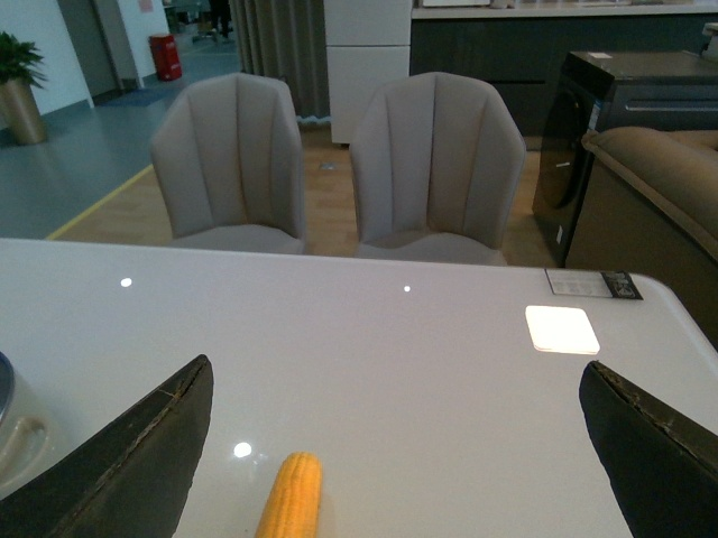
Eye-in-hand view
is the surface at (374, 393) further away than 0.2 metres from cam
yes
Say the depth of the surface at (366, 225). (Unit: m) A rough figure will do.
1.31
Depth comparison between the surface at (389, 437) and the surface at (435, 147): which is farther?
surface at (435, 147)
